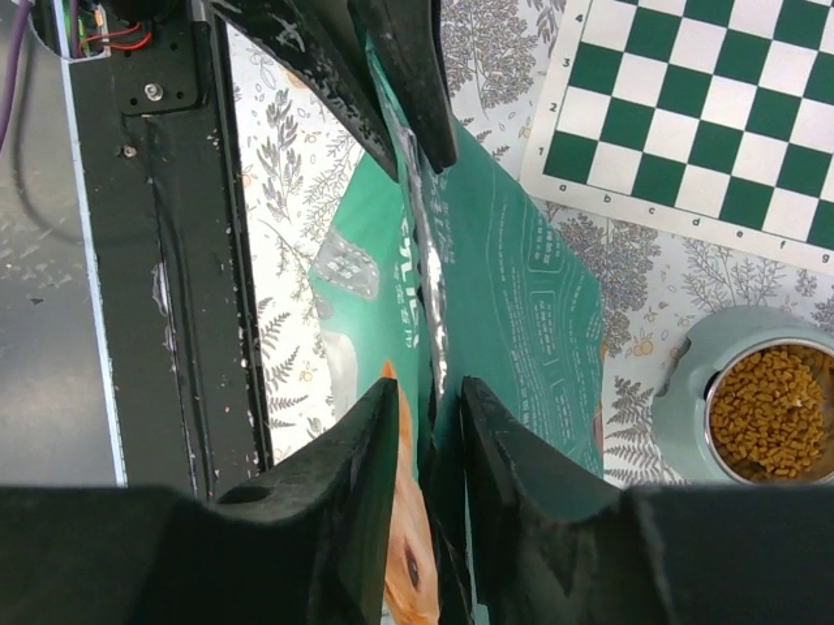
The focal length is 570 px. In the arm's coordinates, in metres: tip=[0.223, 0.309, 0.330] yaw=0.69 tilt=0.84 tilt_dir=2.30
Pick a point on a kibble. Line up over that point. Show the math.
Kibble: pixel (766, 404)
Spot straight below the gripper: (429, 388)
Error right in the picture ≈ 0.248 m
Error up in the picture ≈ -0.061 m
Picture right, in the arm's axes = (cos(yaw), sin(yaw)) = (cos(0.69), sin(0.69)) = (0.771, 0.637)
Picture up, in the arm's axes = (-sin(yaw), cos(yaw)) = (-0.637, 0.771)
Move = error right · picture right + error up · picture up = 0.248 · (0.771, 0.637) + (-0.061) · (-0.637, 0.771) = (0.230, 0.111) m
Target = tip + move = (0.223, 0.309) + (0.230, 0.111) = (0.453, 0.420) m
Distance to move = √(0.230² + 0.111²) = 0.255 m
Already lined up (within 0.02 m)? 0.255 ≥ 0.02, so no
